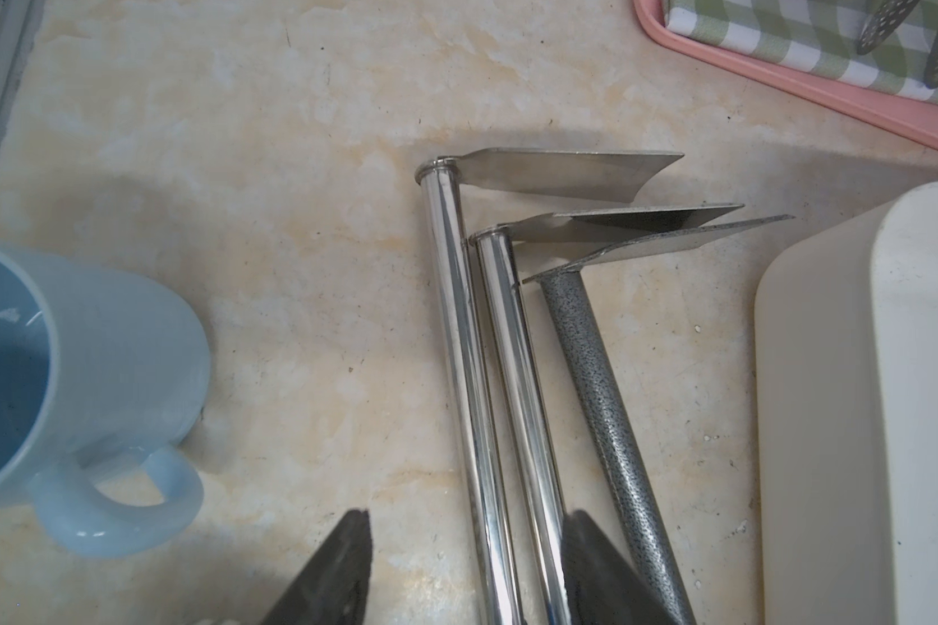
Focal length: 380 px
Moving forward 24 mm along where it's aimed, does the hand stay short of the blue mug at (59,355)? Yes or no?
Yes

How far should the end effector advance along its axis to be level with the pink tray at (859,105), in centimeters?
23.5 cm

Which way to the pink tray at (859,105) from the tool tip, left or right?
Right

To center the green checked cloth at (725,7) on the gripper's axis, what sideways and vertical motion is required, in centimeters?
Right by 18.8 cm and up by 14.0 cm

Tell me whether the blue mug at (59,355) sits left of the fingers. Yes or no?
Yes

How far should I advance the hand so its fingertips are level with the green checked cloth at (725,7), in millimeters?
253 mm

